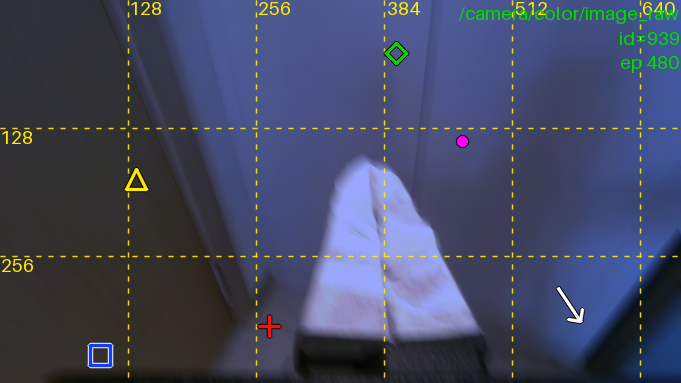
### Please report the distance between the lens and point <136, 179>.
roughly 0.711 meters

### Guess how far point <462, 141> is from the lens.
roughly 0.670 meters

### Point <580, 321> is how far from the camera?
roughly 0.854 meters

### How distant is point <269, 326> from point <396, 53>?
roughly 0.987 meters

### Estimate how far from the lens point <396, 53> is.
roughly 0.622 meters

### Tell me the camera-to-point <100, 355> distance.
roughly 0.706 meters

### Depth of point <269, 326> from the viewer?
roughly 1.211 meters

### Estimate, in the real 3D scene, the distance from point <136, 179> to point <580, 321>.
roughly 1.080 meters

